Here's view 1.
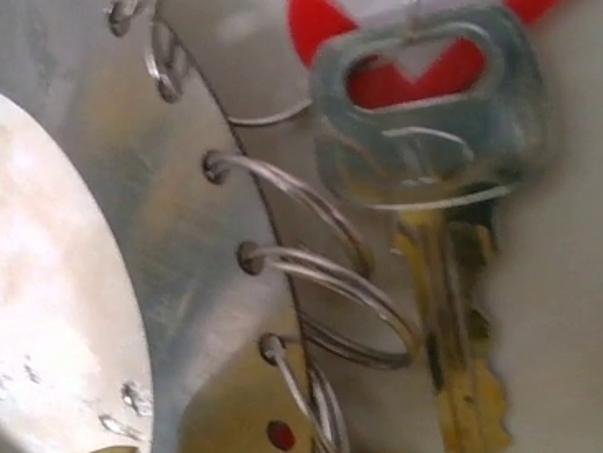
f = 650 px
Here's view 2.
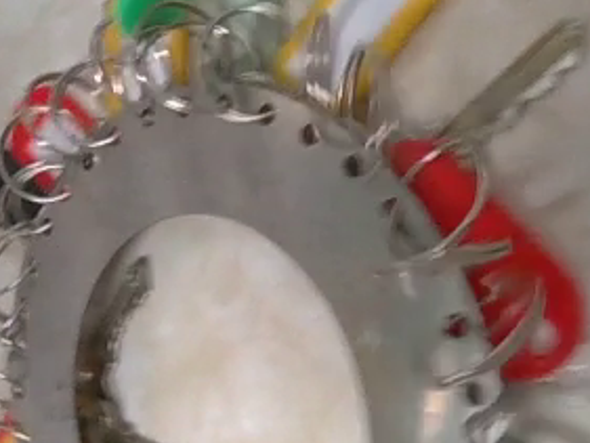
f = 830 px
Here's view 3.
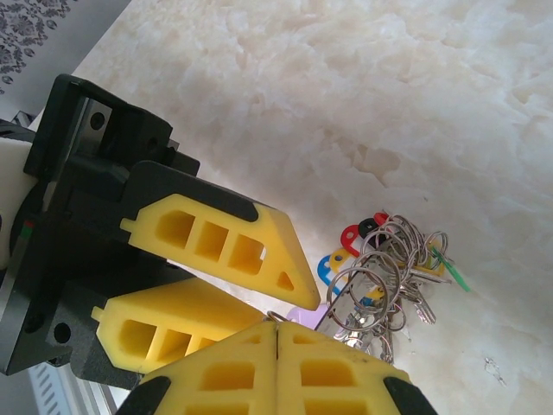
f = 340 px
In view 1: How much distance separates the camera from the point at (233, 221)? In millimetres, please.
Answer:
80 mm
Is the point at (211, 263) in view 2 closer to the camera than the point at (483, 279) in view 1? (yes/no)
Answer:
No
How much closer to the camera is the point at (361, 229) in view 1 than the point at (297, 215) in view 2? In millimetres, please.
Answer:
78 mm
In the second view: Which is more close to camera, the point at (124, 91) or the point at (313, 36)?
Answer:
The point at (313, 36)
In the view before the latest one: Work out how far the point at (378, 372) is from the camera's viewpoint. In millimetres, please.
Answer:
148 mm
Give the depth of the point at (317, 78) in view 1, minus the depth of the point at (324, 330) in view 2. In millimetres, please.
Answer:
-94 mm
